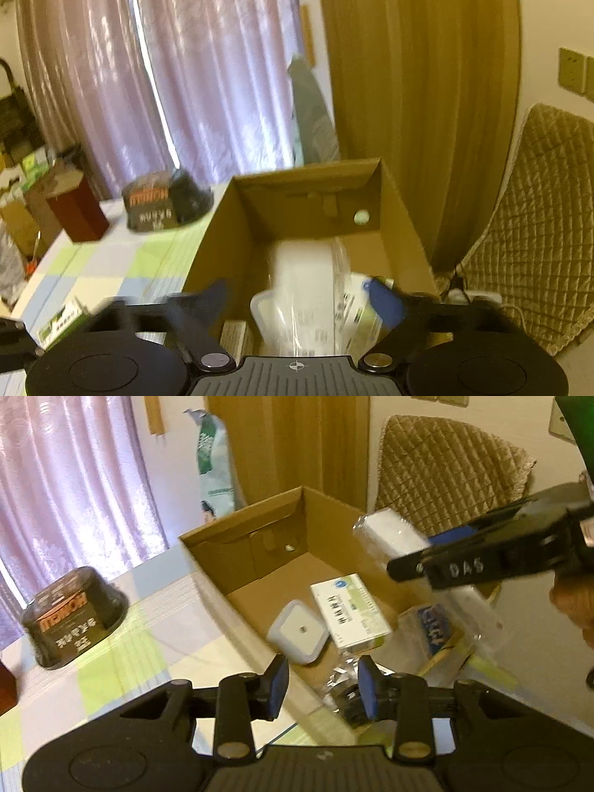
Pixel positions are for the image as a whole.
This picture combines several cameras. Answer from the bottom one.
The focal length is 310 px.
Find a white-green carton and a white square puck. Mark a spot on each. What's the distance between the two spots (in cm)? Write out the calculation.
White-green carton: at (350, 609), depth ≈ 39.4 cm
White square puck: at (297, 632), depth ≈ 35.5 cm
Gap across the image ≈ 6.8 cm
Depth gap = 39.4 - 35.5 = 3.9 cm
Straight-line distance = sqrt(gap across the image^2 + depth gap^2) = sqrt(6.8^2 + 3.9^2) = 7.8 cm
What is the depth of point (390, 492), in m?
0.816
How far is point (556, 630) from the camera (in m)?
0.685
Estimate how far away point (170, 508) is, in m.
1.039
